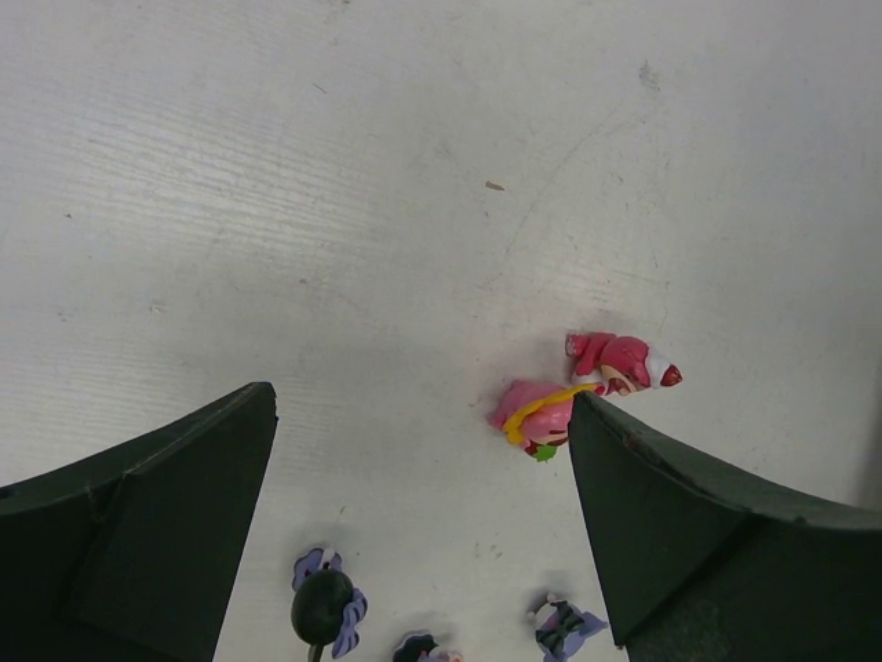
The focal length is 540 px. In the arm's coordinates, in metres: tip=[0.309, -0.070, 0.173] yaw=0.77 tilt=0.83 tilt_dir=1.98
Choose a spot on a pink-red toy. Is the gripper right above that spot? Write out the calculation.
Pink-red toy: at (620, 362)
Spot straight below the gripper: (327, 334)
Offset right in the image: about 0.161 m
Offset up in the image: about -0.017 m
Image right, in the arm's axes = (cos(yaw), sin(yaw)) = (cos(0.77), sin(0.77)) = (0.718, 0.696)
Image up, in the arm's axes = (-sin(yaw), cos(yaw)) = (-0.696, 0.718)
Move = offset right * image right + offset up * image up = 0.161 * (0.718, 0.696) + (-0.017) * (-0.696, 0.718) = (0.127, 0.100) m
New position = tip + move = (0.309, -0.070) + (0.127, 0.100) = (0.436, 0.030) m
Distance to move = sqrt(0.127^2 + 0.100^2) = 0.162 m
Lined up (within 0.02 m)? 0.162 >= 0.02, so no
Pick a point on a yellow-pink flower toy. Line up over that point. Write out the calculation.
Yellow-pink flower toy: at (531, 414)
Spot straight below the gripper: (327, 334)
Offset right in the image: about 0.103 m
Offset up in the image: about -0.043 m
Image right, in the arm's axes = (cos(yaw), sin(yaw)) = (cos(0.77), sin(0.77)) = (0.718, 0.696)
Image up, in the arm's axes = (-sin(yaw), cos(yaw)) = (-0.696, 0.718)
Move = offset right * image right + offset up * image up = 0.103 * (0.718, 0.696) + (-0.043) * (-0.696, 0.718) = (0.104, 0.041) m
New position = tip + move = (0.309, -0.070) + (0.104, 0.041) = (0.413, -0.029) m
Distance to move = sqrt(0.104^2 + 0.041^2) = 0.112 m
Lined up before moving (within 0.02 m)? 0.112 >= 0.02, so no
